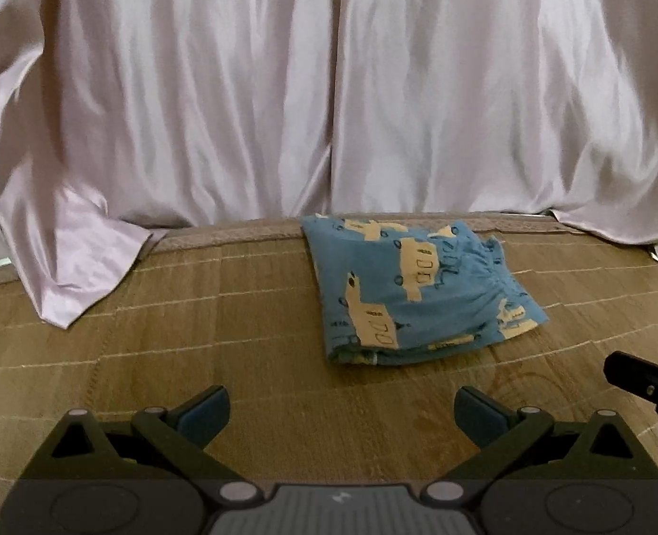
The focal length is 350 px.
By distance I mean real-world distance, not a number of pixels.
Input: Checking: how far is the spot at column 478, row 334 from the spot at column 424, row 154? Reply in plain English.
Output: Around 0.253m.
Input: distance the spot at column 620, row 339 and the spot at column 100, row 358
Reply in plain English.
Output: Estimated: 0.573m.
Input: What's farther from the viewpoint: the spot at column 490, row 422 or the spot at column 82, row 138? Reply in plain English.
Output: The spot at column 82, row 138, by depth.
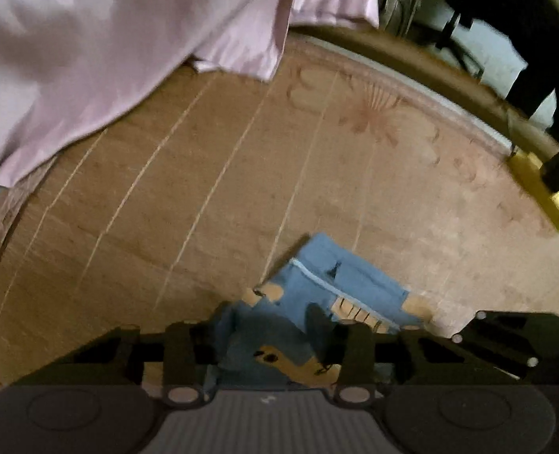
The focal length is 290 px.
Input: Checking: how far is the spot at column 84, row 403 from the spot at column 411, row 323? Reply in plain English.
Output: Around 0.227m.
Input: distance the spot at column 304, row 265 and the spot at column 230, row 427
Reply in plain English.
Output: Estimated: 0.172m.
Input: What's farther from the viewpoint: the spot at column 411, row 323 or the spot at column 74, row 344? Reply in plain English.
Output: The spot at column 411, row 323, by depth.
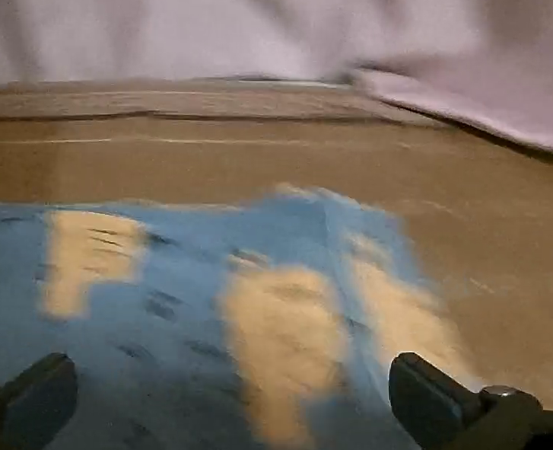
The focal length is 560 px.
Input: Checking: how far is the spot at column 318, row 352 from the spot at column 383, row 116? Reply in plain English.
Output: Around 0.229m.
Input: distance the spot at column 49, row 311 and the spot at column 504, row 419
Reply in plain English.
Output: Estimated: 0.182m.
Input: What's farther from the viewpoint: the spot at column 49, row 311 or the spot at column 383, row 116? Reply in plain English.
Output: The spot at column 383, row 116, by depth.
